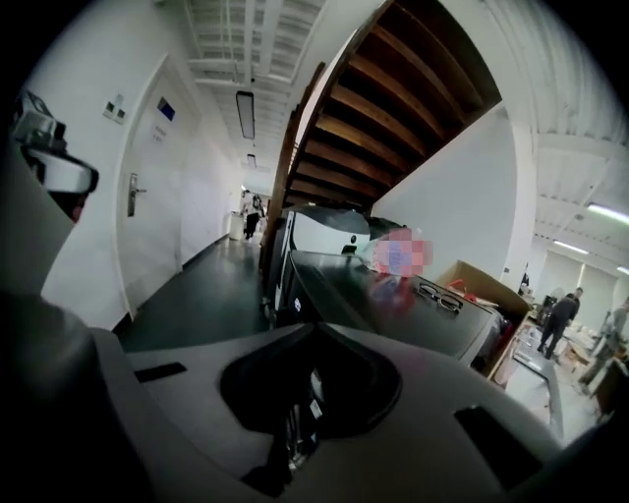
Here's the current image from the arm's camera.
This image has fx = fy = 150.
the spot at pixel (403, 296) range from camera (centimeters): 35.0
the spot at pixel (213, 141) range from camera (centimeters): 192.8
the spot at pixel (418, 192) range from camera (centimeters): 139.4
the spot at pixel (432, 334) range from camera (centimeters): 20.1
